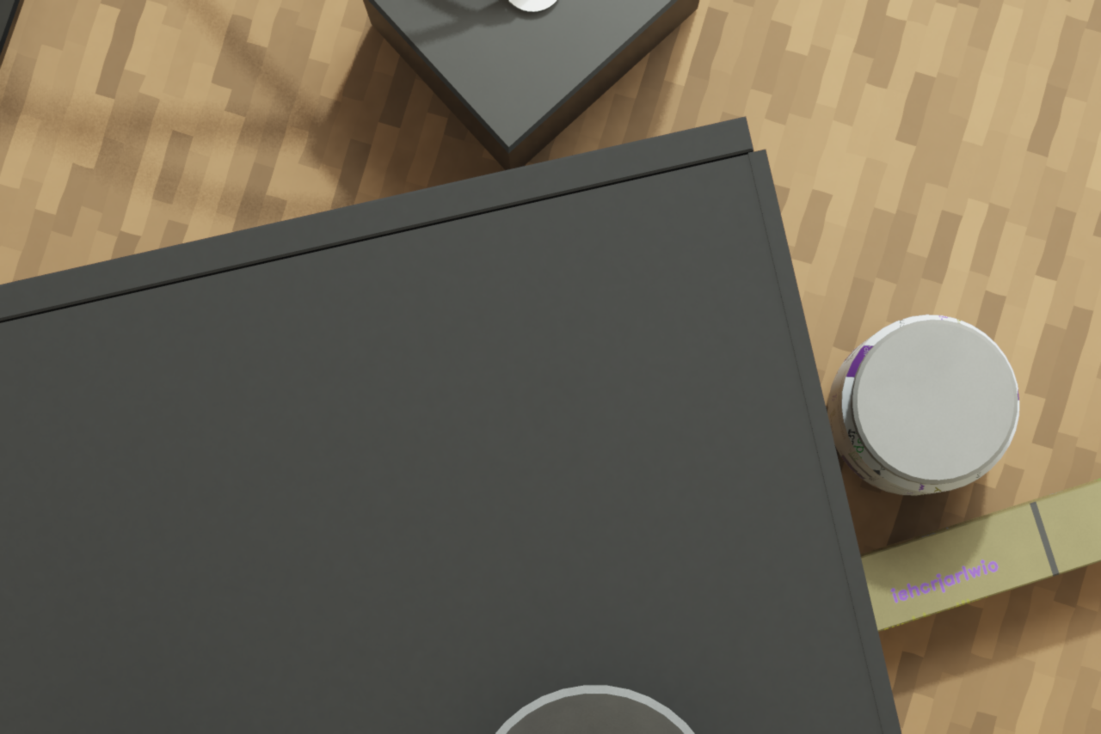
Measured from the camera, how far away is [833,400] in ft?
5.020

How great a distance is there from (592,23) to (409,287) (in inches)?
11.59

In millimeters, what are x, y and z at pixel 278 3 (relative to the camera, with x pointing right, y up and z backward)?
(-137, 183, -1583)

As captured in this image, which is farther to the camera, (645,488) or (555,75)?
(555,75)

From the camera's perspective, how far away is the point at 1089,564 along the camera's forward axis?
59.86 inches

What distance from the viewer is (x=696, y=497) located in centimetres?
122.6

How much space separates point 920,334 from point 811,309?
116 mm

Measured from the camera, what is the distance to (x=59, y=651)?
1223 millimetres

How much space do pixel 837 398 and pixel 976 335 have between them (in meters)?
0.082

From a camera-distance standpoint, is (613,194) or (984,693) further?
(984,693)

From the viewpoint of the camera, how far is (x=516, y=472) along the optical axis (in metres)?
1.227

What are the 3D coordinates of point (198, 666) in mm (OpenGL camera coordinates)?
(-137, -116, -1222)

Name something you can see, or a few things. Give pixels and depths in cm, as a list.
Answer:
- jar [924,406]: 146.4 cm

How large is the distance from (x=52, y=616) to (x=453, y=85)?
0.376 metres

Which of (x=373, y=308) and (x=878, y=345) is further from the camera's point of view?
(x=878, y=345)

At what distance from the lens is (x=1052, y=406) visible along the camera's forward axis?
5.151 feet

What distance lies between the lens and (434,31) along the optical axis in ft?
4.869

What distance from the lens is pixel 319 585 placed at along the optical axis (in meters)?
1.224
